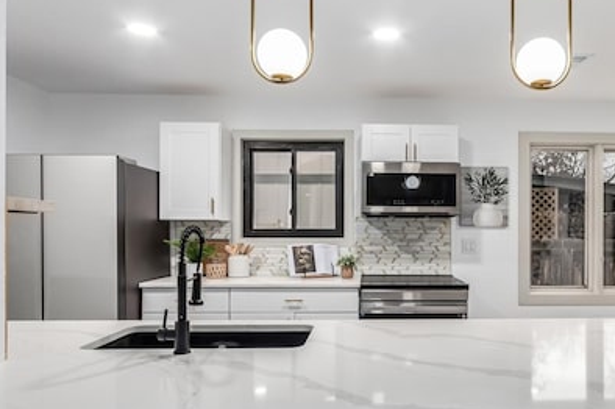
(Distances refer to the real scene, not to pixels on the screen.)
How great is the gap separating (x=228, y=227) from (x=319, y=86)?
1.36m

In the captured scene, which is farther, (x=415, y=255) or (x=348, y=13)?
(x=415, y=255)

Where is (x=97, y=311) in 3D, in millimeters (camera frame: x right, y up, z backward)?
(-1277, -664, -3559)

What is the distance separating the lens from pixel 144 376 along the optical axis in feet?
4.62

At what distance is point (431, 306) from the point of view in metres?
3.69

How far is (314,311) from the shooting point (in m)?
3.83

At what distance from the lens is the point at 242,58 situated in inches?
137

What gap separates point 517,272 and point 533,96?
144 centimetres

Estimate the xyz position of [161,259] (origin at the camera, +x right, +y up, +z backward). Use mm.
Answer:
(-1106, -431, -4388)

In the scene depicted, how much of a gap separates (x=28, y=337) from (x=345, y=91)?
113 inches

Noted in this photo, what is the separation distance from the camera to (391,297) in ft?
12.0

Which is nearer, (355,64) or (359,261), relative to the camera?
(355,64)

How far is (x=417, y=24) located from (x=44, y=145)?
3.20m

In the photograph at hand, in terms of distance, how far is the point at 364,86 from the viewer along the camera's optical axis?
4.02 metres

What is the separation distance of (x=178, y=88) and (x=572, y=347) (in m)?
3.50

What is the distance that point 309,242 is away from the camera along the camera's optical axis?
446 centimetres

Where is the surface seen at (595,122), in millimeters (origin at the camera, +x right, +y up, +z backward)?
(2406, 688, -4261)

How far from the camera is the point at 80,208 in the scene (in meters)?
3.57

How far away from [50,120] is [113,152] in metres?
0.54

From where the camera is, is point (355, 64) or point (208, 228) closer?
point (355, 64)

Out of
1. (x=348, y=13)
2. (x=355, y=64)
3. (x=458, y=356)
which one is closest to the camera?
(x=458, y=356)

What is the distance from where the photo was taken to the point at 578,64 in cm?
328

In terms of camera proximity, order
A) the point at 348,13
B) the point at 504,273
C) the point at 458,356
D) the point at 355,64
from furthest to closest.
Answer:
the point at 504,273 > the point at 355,64 > the point at 348,13 > the point at 458,356
